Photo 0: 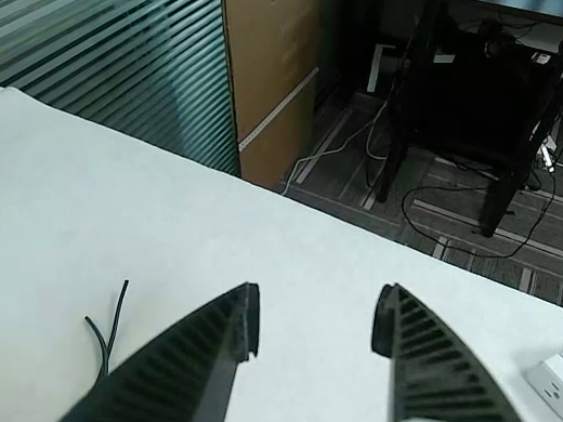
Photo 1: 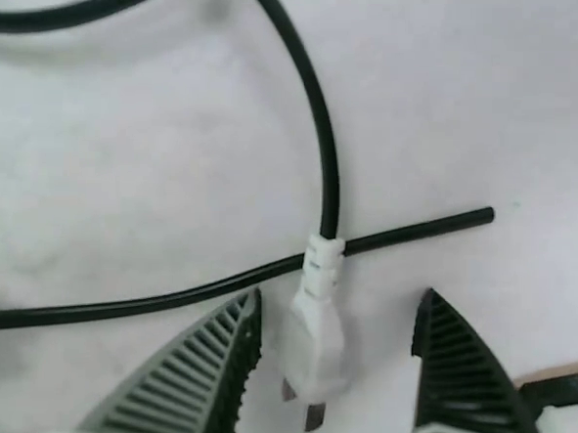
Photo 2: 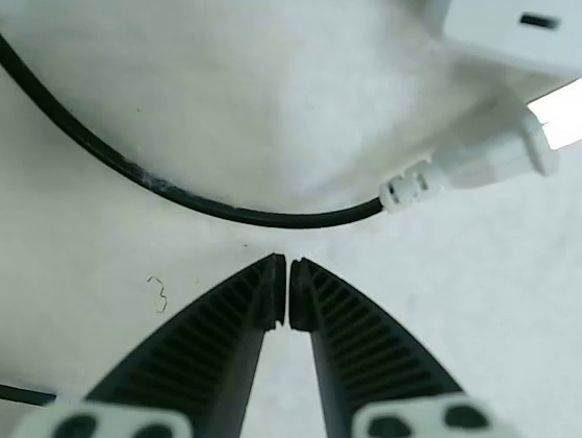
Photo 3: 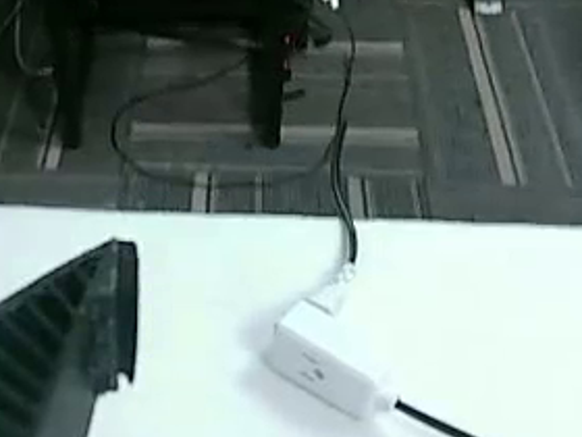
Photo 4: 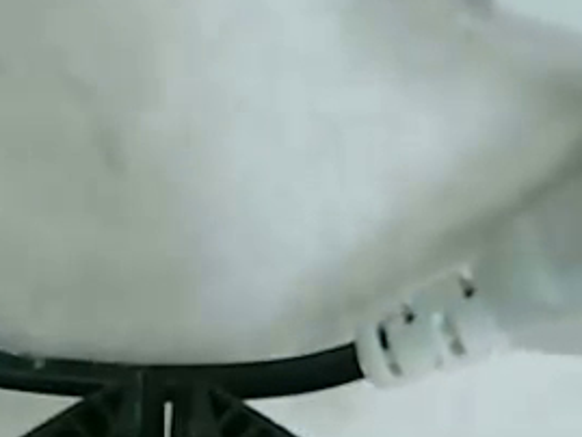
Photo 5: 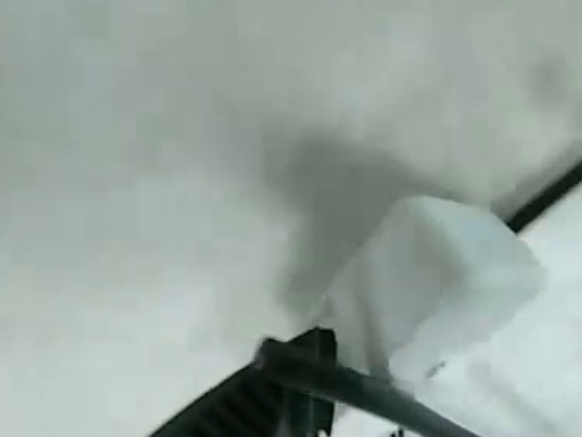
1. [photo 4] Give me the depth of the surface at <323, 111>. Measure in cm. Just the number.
13.9
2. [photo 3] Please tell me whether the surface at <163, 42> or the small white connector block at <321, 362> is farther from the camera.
surface at <163, 42>
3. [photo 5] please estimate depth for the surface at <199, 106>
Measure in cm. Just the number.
13.7
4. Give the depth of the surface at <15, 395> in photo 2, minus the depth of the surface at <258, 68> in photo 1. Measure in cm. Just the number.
9.1
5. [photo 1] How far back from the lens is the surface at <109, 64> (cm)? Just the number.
10.5
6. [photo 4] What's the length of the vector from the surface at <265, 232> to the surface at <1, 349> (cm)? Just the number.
4.8
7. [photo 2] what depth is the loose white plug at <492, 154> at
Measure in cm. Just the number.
10.9
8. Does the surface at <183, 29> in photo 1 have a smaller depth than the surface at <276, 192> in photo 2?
yes
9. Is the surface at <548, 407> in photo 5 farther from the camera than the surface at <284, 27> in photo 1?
yes
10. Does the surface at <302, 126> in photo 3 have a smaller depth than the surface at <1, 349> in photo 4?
no
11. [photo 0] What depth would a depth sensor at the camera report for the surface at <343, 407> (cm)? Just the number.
38.2
